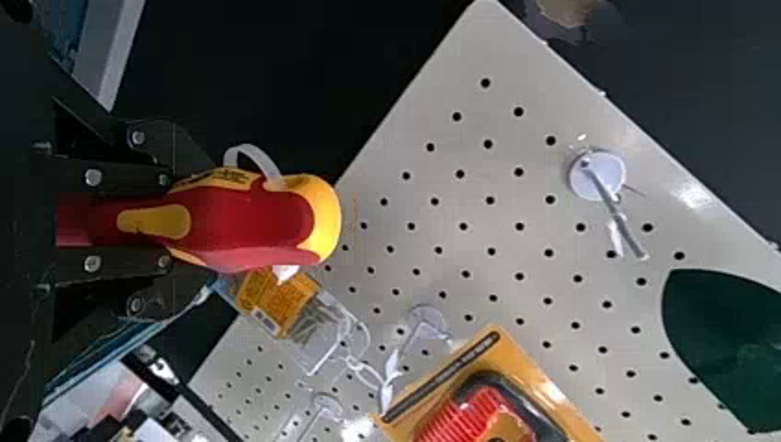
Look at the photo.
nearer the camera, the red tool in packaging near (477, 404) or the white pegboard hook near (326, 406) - the red tool in packaging
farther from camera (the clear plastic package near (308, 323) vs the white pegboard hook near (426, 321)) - the white pegboard hook
